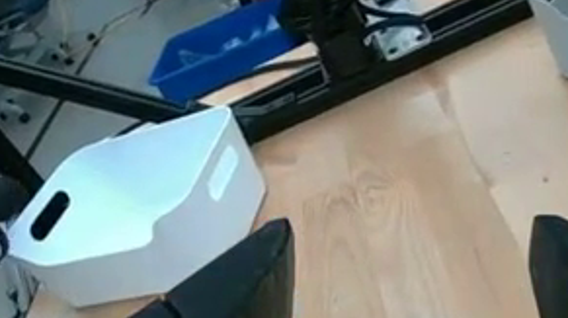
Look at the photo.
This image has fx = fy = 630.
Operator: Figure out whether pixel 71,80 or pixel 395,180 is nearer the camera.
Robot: pixel 395,180
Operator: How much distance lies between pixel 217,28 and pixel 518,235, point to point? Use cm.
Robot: 220.4 centimetres
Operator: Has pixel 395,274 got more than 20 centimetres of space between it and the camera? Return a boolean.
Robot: true
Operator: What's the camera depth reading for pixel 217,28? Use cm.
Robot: 248.5 centimetres
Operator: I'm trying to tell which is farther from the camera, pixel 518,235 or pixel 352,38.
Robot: pixel 352,38
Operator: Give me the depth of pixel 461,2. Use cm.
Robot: 63.1 centimetres
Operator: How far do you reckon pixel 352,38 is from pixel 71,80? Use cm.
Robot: 26.9 centimetres
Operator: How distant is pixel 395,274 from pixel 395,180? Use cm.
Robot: 10.0 centimetres
